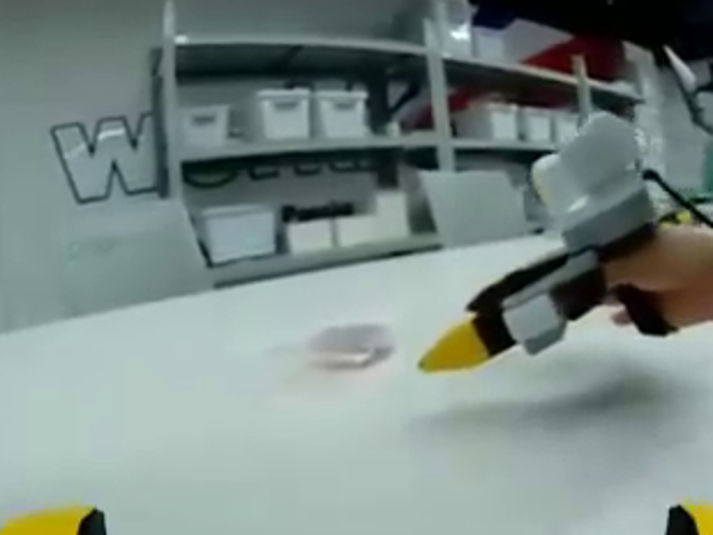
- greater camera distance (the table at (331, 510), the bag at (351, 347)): bag
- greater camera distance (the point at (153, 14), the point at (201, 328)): point at (153, 14)
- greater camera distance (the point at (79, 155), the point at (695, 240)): point at (79, 155)
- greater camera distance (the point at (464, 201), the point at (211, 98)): point at (211, 98)
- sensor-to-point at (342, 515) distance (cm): 19
